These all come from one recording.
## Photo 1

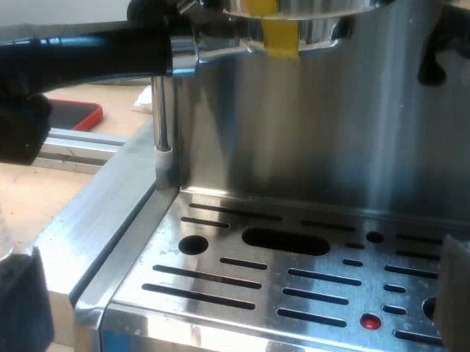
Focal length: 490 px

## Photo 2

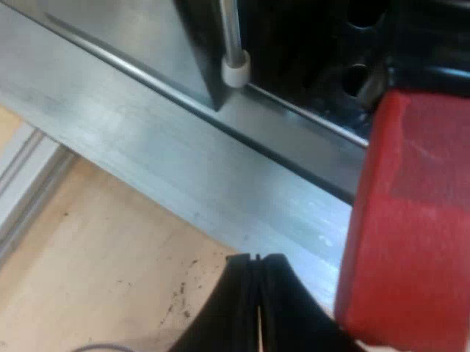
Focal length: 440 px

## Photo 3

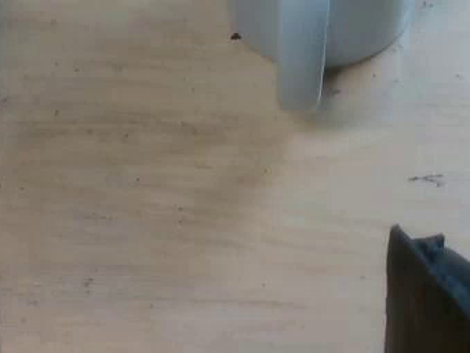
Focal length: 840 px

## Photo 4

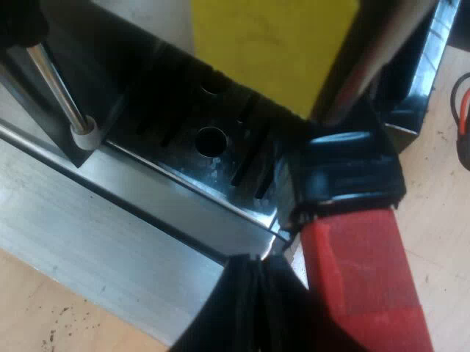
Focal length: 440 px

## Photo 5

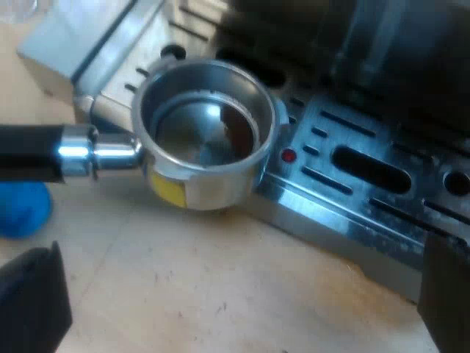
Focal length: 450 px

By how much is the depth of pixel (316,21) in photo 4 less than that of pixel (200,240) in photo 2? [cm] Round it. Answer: 22
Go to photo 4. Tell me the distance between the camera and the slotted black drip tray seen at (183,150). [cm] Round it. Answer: 25
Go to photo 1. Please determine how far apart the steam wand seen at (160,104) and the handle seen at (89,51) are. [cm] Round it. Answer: 11
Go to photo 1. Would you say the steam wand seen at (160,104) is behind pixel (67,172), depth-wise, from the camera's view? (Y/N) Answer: N
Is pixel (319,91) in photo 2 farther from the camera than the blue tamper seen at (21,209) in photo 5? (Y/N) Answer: N
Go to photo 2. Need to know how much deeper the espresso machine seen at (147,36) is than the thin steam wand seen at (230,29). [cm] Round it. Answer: 4
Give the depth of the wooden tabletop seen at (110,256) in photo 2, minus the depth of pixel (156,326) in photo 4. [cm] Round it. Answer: 4
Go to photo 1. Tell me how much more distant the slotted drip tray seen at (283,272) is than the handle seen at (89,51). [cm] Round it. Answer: 8
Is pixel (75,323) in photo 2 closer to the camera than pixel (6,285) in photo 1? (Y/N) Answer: N
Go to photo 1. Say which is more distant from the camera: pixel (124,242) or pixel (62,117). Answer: pixel (62,117)
